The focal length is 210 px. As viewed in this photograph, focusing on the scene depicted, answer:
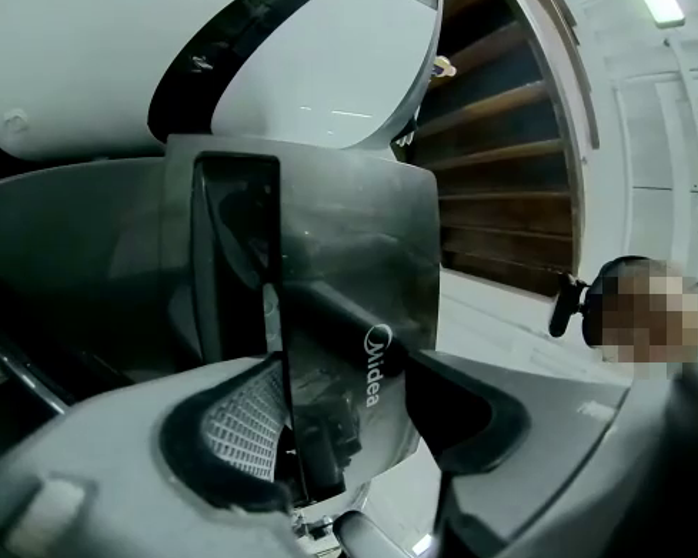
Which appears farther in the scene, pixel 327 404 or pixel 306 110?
pixel 306 110

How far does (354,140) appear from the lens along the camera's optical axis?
39.5cm

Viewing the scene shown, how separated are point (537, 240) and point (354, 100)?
1.532 meters

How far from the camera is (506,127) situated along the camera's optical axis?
0.829 metres

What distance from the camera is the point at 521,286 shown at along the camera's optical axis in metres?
1.460

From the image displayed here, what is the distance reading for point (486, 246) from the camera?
154.8 cm

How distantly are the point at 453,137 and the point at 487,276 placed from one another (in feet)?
3.938

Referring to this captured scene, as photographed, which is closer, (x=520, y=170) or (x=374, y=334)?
(x=374, y=334)

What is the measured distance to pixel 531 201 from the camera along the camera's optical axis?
3.408ft

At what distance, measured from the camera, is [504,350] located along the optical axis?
1686 millimetres

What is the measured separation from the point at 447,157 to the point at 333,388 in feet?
5.131

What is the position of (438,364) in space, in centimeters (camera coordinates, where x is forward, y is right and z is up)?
(9.0, 3.9, -3.8)

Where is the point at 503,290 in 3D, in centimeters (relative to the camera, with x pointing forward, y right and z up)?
(144.8, 115.8, -11.3)

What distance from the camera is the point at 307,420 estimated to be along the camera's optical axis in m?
0.098

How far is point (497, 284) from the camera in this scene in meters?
1.579

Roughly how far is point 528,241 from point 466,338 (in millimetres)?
1208

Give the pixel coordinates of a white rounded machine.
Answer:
[167, 47]

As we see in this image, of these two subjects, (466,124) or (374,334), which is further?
(466,124)
